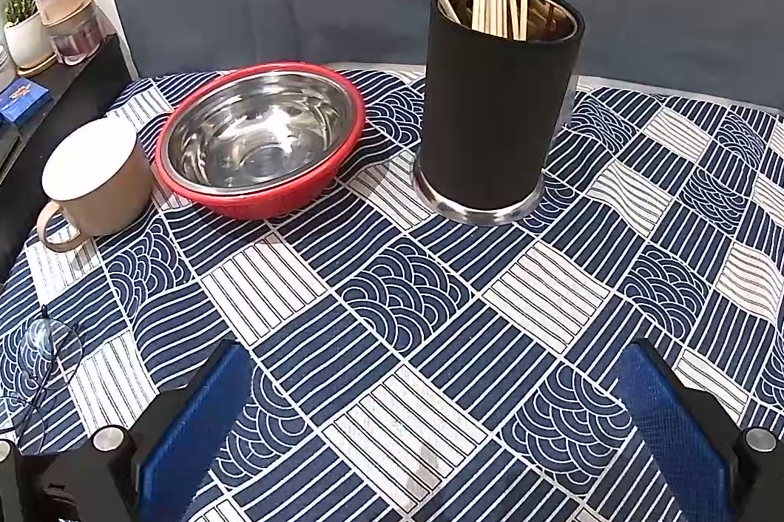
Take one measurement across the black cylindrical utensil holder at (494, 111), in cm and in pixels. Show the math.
Real span ≈ 10.0 cm
Opposite edges: (424, 99), (558, 113)
Span in pixels = √((558 - 424)² + (113 - 99)²) = 135 px
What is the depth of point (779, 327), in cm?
31.6
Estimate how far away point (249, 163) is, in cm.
38.3
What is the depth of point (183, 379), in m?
0.27
